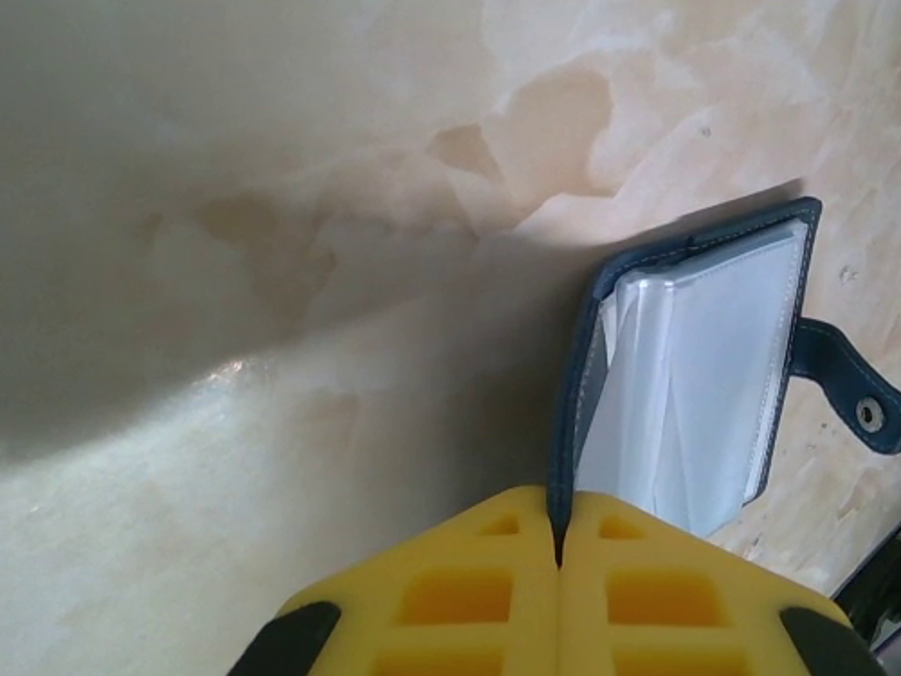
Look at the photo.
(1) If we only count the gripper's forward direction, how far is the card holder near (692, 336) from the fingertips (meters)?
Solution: 0.071 m
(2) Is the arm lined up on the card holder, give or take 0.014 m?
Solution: no
